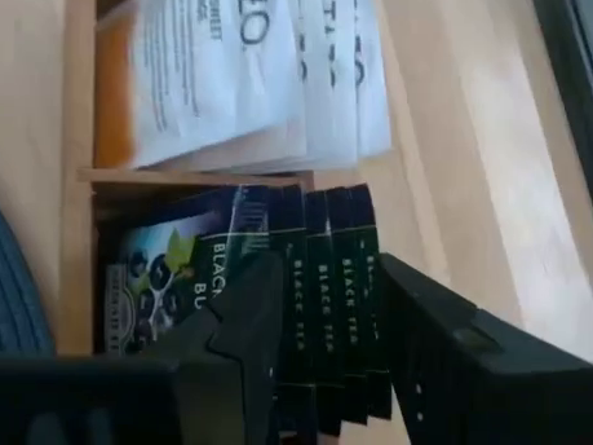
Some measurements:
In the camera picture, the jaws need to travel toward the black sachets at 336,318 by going down.
